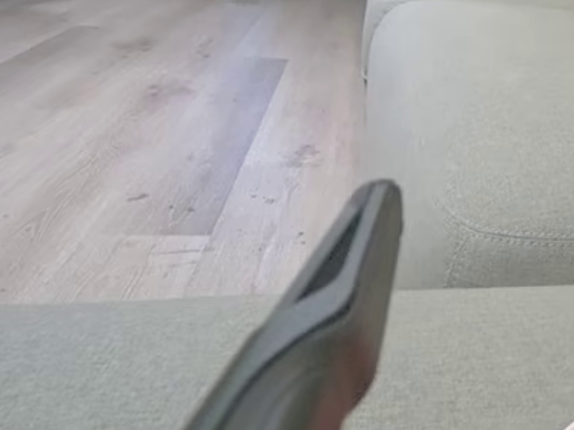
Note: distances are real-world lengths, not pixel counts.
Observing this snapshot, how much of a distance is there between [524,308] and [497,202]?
213 millimetres

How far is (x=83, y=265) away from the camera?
1.192 meters

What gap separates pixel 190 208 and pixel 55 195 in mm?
231

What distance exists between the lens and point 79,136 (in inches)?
66.21

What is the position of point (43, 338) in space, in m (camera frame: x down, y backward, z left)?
(0.057, -0.390, 0.108)

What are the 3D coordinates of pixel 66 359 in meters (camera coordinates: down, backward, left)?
(0.063, -0.366, 0.092)

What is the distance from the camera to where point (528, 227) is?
0.544m

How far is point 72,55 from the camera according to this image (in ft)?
7.547

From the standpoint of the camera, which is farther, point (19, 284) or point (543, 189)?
point (19, 284)

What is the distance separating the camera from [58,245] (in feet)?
4.106

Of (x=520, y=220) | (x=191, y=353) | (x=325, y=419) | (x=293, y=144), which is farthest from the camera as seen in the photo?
(x=293, y=144)

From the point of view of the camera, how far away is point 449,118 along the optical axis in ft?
2.438

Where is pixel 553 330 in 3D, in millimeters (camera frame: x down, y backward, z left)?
(62, -347, -133)

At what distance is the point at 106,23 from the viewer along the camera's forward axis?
267.9 cm

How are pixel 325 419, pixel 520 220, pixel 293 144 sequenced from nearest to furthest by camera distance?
pixel 325 419 → pixel 520 220 → pixel 293 144

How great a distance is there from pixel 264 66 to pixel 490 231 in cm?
175.6

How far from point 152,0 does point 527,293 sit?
296.1 cm

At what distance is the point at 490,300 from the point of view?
38.4 centimetres

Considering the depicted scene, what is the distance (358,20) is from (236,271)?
203.7 centimetres

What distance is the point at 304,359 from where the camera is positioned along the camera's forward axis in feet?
0.257

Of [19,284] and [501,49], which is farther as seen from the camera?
[19,284]

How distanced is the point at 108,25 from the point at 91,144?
1.178m

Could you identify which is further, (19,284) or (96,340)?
(19,284)
